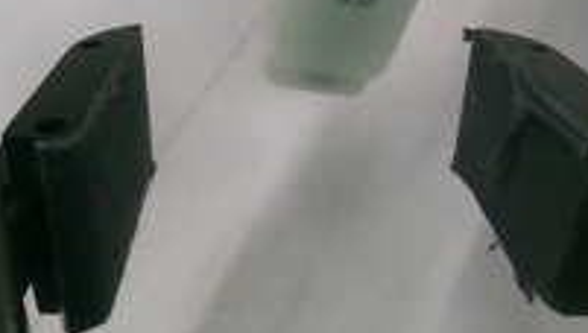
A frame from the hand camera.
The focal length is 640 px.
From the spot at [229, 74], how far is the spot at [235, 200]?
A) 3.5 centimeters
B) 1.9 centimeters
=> A
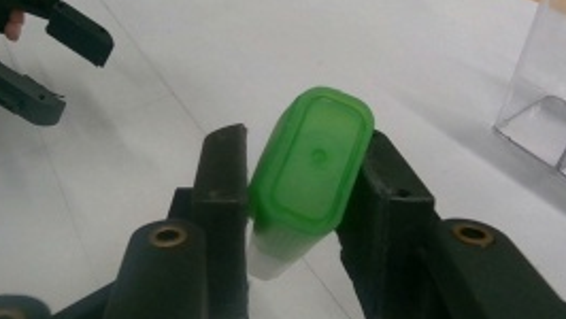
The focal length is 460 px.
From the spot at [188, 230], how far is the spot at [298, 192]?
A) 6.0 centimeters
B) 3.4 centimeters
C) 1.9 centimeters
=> C
